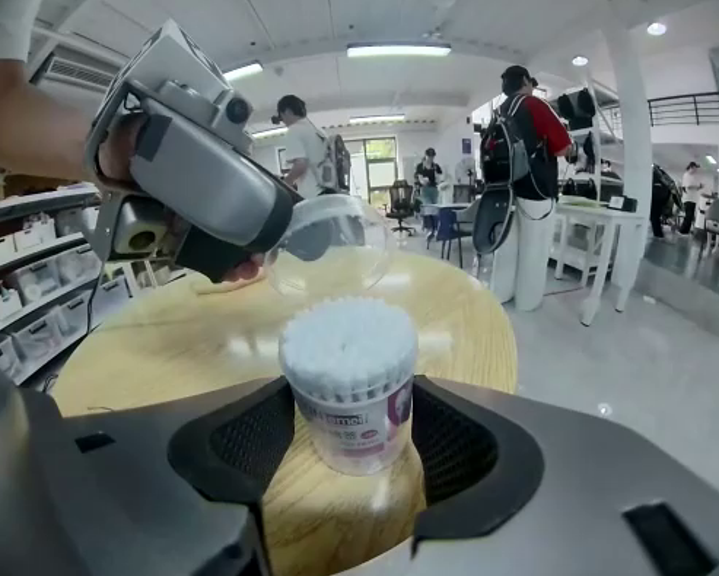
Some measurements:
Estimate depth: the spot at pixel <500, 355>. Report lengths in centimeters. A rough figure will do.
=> Depth: 16 centimeters.
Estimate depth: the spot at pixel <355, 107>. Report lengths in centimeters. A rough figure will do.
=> Depth: 345 centimeters.
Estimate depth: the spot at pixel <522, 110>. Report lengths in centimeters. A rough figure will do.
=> Depth: 87 centimeters.
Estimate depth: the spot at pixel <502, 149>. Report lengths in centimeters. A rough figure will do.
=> Depth: 103 centimeters.
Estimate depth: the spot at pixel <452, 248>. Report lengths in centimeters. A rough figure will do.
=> Depth: 288 centimeters.
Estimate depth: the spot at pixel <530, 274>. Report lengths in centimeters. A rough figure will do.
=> Depth: 127 centimeters.
